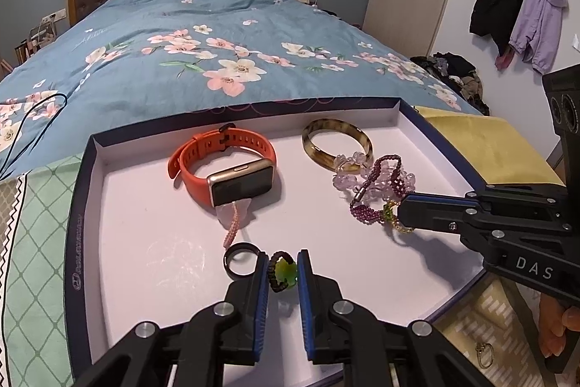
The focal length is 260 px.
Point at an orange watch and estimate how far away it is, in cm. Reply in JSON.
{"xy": [247, 181], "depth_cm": 15.5}
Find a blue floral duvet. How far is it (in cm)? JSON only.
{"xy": [219, 65], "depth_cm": 43.4}
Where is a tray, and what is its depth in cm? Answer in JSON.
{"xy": [145, 251], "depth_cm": 13.4}
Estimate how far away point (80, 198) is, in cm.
12.2
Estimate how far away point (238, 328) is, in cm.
7.3
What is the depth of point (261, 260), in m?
0.112
